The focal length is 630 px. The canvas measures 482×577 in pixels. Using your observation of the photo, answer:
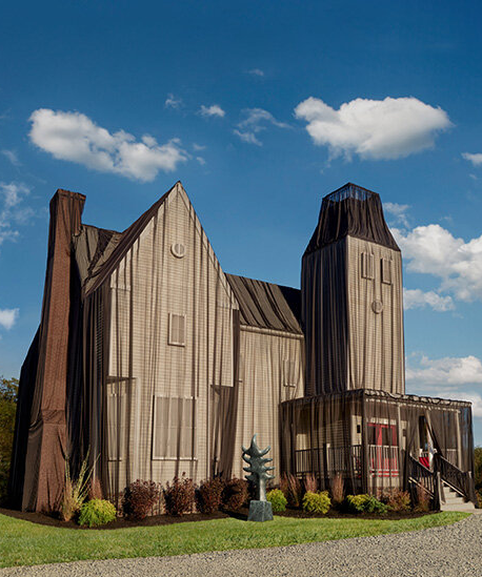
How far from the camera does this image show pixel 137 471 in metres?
19.3

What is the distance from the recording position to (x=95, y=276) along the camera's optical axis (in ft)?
72.7

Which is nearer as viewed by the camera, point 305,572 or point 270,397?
point 305,572

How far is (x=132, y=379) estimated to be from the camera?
786 inches

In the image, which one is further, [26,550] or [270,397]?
[270,397]

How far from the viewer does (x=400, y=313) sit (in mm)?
26674

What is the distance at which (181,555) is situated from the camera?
12.5m

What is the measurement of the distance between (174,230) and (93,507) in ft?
31.2

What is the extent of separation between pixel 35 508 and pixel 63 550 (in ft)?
25.9

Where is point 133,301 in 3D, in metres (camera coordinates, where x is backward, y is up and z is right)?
(-20.62, -0.41, -3.54)

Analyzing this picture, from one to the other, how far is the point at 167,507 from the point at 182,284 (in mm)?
7277

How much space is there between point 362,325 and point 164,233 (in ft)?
29.4

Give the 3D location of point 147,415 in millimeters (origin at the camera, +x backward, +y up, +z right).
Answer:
(-19899, -4025, -2942)

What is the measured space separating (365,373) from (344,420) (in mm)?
3959

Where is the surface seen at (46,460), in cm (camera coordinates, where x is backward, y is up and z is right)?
(-2067, -565, -635)

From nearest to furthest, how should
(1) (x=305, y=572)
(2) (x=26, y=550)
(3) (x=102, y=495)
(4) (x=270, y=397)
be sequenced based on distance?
(1) (x=305, y=572)
(2) (x=26, y=550)
(3) (x=102, y=495)
(4) (x=270, y=397)

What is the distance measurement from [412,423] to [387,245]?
8.65m

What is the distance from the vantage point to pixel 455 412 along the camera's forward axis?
2307cm

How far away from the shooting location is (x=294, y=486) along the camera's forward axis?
21083mm

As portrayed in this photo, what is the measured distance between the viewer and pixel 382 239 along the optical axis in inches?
1063

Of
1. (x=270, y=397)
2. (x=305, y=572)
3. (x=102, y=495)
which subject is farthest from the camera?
(x=270, y=397)

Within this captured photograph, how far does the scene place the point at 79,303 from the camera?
72.2ft
